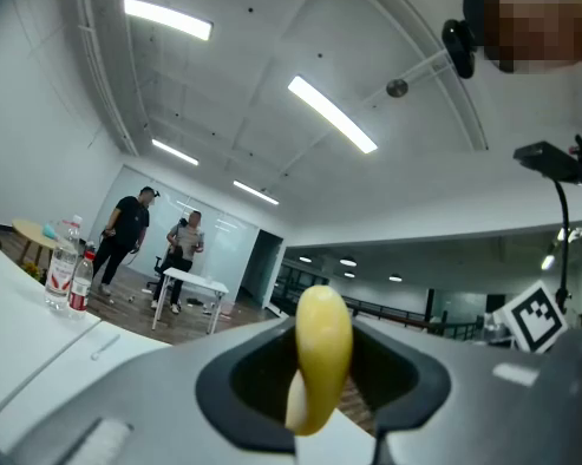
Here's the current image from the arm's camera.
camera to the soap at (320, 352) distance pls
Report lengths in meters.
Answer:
The soap at (320, 352) sits about 0.072 m away.
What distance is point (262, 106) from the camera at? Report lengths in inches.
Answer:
108.0 in.
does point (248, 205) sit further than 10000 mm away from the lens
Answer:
Nope.
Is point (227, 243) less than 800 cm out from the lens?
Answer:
Yep.
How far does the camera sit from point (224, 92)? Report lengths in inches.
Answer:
Point (224, 92) sits about 102.6 in away.
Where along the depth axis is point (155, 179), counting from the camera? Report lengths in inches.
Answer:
The depth is 162.3 in.
